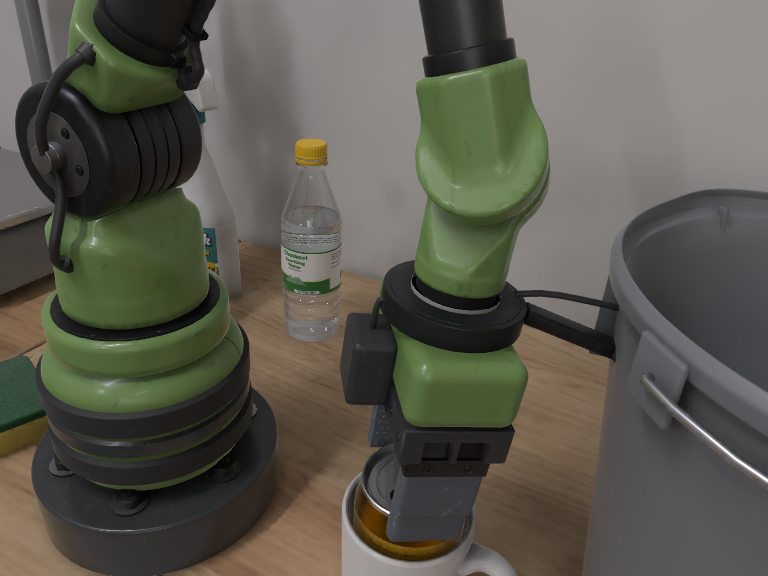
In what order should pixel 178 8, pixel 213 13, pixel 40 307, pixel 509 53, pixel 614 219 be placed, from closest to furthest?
pixel 509 53 → pixel 178 8 → pixel 614 219 → pixel 40 307 → pixel 213 13

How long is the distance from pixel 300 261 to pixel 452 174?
39.6 centimetres

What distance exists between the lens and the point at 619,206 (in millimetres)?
631

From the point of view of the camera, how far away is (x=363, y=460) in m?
0.526

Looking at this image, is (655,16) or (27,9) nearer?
(655,16)

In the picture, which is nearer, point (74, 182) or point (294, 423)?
point (74, 182)

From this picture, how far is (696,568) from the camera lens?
25.3 cm

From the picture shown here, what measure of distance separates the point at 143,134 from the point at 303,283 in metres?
0.316

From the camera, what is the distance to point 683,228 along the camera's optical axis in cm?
36.9

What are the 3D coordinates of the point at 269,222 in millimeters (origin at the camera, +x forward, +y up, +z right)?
(872, 93, -163)

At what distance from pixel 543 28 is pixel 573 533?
45.9cm

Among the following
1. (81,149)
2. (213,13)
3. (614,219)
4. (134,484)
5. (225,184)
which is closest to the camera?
(81,149)

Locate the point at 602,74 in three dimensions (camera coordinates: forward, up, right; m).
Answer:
(0.589, 0.205, 0.210)

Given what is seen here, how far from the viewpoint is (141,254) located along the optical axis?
0.358 m

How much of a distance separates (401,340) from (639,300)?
103mm

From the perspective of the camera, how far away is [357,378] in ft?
0.952

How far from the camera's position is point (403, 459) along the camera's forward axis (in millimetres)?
277

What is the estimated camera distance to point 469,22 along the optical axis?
0.755ft

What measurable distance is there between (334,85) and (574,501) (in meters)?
0.523

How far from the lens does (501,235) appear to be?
26.3 cm

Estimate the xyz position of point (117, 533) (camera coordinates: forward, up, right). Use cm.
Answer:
(39.7, -15.9, -17.2)

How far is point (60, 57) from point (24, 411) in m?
0.658

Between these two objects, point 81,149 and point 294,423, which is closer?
point 81,149
